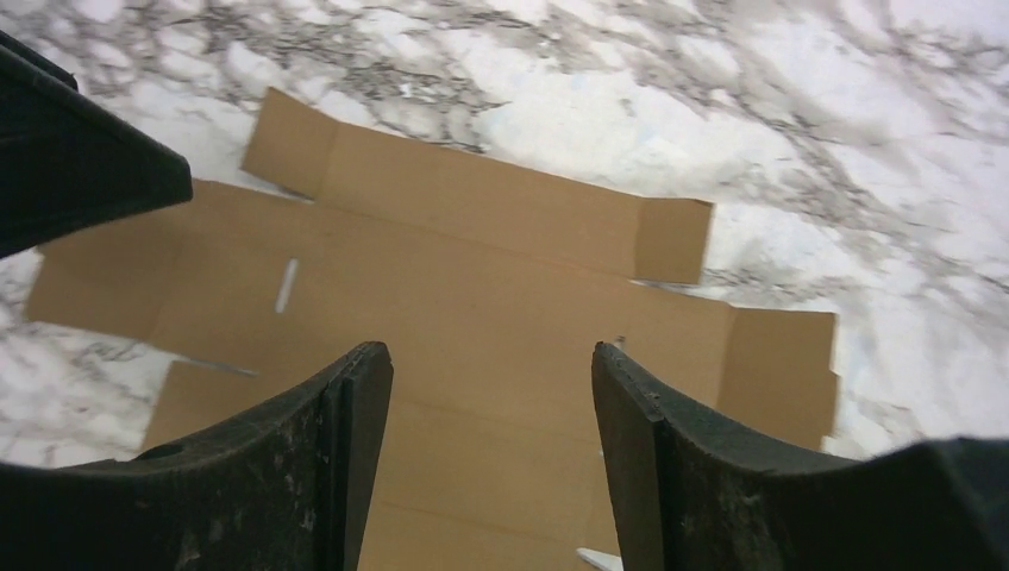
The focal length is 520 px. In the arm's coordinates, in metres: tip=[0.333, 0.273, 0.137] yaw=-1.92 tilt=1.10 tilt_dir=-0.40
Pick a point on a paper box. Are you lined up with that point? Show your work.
Paper box: pixel (461, 256)
Where the gripper would land, going straight down: (478, 377)
Gap right in the picture ≈ -0.009 m
Gap up in the picture ≈ 0.064 m
Picture right, in the arm's axes = (cos(yaw), sin(yaw)) = (cos(-1.92), sin(-1.92)) = (-0.342, -0.940)
Picture up, in the arm's axes = (-sin(yaw), cos(yaw)) = (0.940, -0.342)
Move = gap right × picture right + gap up × picture up = -0.009 × (-0.342, -0.940) + 0.064 × (0.940, -0.342) = (0.063, -0.013) m
Goal = tip + move = (0.333, 0.273) + (0.063, -0.013) = (0.396, 0.260) m
Length of the move = √(0.063² + (-0.013)²) = 0.064 m
Lined up (within 0.02 m)? 0.064 ≥ 0.02, so no
